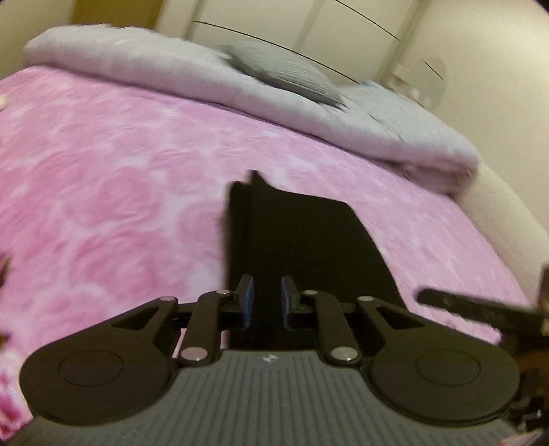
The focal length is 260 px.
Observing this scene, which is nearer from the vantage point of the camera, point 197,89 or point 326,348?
point 326,348

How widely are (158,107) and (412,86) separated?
1972 mm

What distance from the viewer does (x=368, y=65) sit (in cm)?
189.6

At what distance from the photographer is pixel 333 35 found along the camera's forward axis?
1.681 m

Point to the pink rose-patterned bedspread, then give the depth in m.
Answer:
(113, 191), 0.289 m

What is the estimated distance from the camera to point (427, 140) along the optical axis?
2.743ft

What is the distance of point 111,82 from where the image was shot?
1.845ft

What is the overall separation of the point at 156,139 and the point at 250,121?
0.323m

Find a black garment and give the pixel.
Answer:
(294, 233)

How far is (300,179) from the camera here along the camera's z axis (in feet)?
1.768

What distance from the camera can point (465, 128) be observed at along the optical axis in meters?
1.209

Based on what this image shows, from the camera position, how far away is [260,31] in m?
1.592

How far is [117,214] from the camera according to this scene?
263mm

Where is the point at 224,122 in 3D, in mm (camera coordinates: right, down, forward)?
(-112, -244, 604)

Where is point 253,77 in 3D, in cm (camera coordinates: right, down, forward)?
(-5.1, -44.5, 71.1)

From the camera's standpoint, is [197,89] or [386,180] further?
[386,180]

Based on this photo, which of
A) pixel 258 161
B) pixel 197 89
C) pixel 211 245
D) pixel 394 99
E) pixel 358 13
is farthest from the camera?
pixel 358 13

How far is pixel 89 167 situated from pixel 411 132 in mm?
1016

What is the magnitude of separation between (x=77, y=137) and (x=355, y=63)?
7.463 feet
